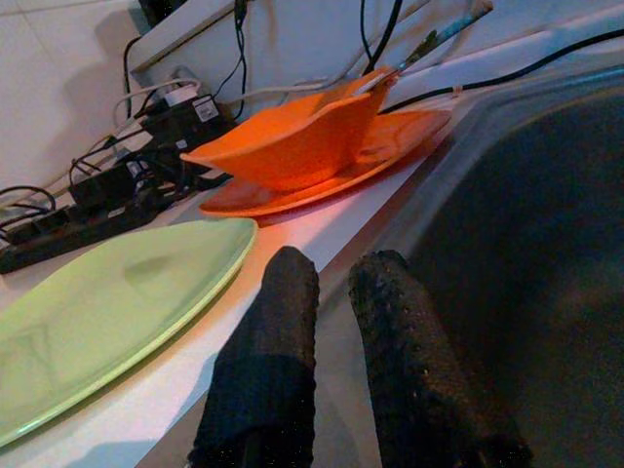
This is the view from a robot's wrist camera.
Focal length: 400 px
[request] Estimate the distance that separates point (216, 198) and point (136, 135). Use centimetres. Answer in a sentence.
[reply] My estimate is 32.8 centimeters.
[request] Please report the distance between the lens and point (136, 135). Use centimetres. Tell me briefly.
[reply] 63.1 centimeters, roughly.
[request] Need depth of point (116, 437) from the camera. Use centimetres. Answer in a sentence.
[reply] Its depth is about 15.1 centimeters.
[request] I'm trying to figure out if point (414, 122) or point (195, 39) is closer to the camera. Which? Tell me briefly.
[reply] Looks like point (414, 122).
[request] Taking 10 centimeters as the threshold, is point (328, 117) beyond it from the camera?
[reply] Yes
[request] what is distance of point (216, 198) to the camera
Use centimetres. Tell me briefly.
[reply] Close to 39.1 centimeters.
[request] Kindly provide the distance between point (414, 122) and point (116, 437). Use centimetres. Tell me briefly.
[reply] Around 30.9 centimeters.
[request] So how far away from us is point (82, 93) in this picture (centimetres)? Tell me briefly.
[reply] Somewhere near 69.9 centimeters.
